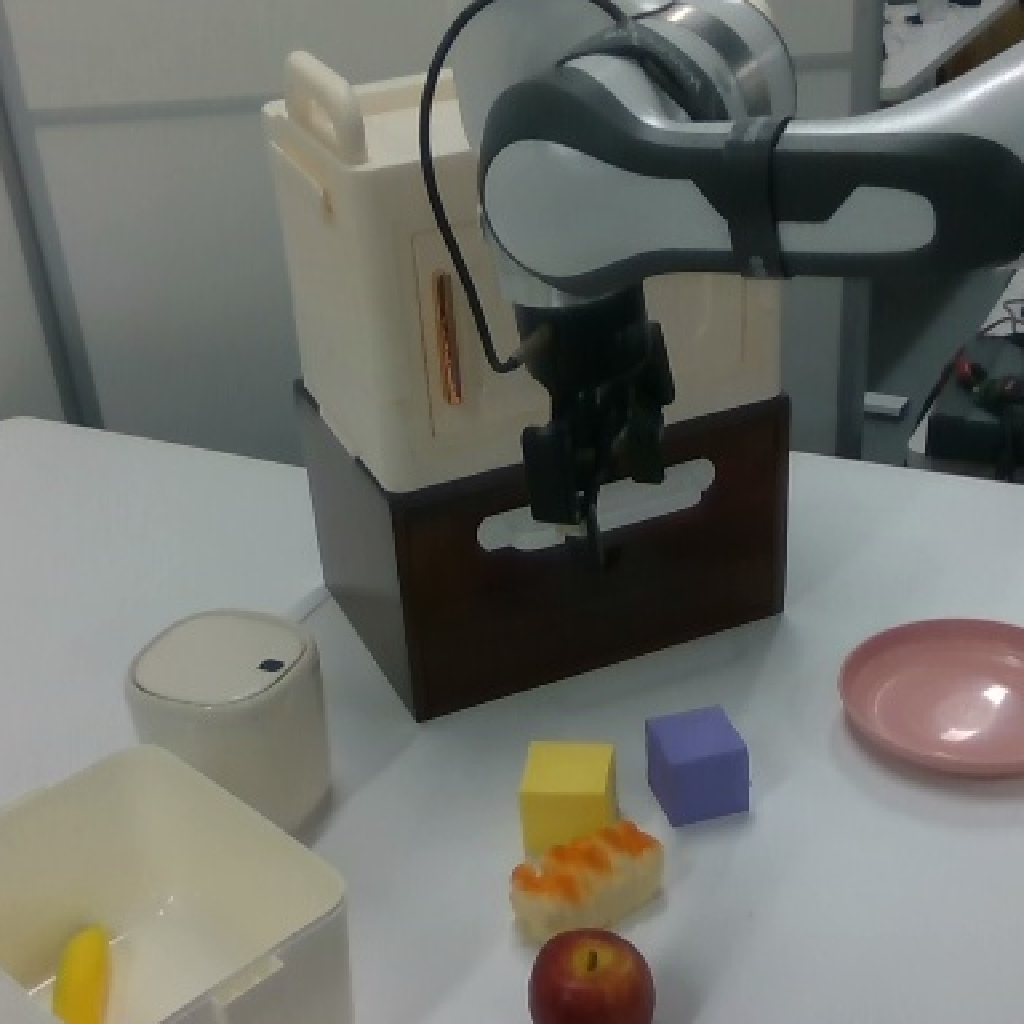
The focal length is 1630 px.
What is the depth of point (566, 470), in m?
0.923
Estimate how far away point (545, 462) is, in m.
0.933
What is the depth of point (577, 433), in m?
0.940
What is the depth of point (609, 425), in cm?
94.6
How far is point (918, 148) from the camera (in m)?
0.643
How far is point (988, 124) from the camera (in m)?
0.638
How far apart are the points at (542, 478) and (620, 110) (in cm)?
26.1
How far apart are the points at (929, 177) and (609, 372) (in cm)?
29.4
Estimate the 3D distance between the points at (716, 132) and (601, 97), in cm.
6.0
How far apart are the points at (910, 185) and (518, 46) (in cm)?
24.4
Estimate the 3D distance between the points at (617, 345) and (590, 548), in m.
0.128
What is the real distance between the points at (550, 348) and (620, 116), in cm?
21.6
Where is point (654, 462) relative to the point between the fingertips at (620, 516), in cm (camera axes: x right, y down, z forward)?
2.4, -3.5, 1.7
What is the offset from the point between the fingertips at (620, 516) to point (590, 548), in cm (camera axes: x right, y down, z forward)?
-2.1, 2.2, -4.2
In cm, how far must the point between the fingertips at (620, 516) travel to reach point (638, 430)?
5.7
